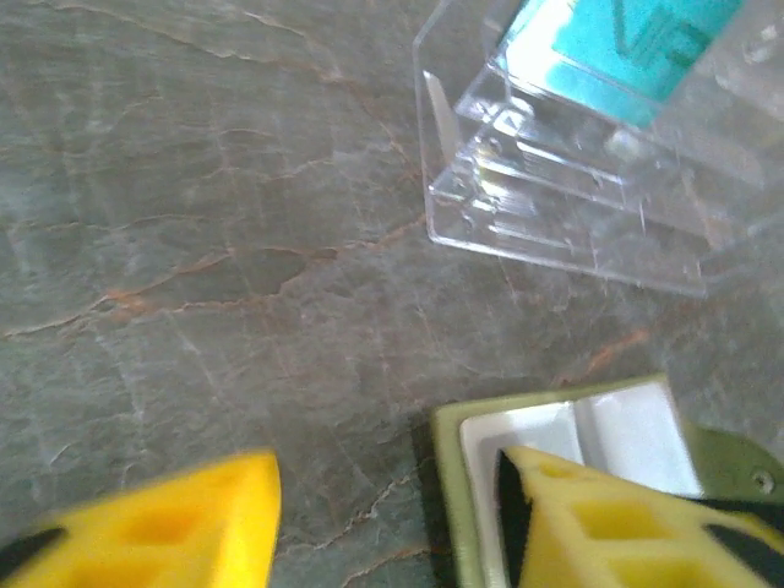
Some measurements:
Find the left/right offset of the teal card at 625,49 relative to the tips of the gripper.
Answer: Right 89 mm.
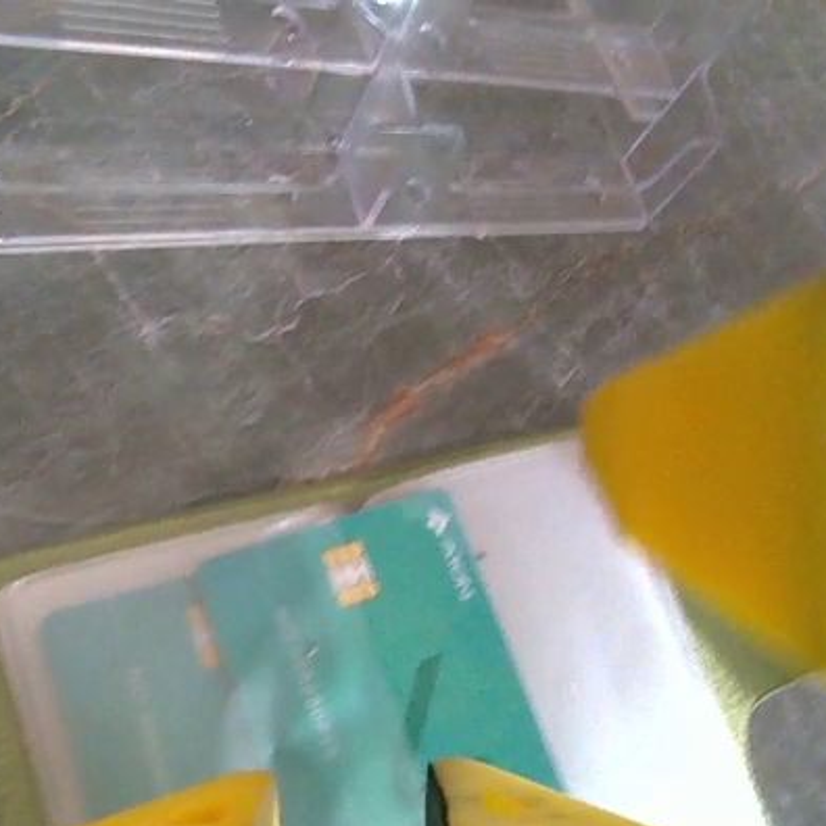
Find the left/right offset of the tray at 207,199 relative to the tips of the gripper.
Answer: Left 32 mm.
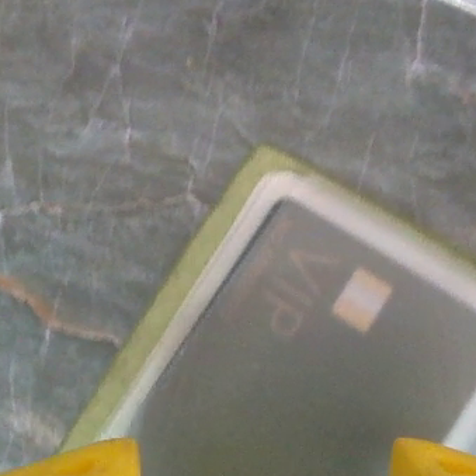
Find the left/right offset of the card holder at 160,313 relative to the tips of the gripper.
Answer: Left 24 mm.
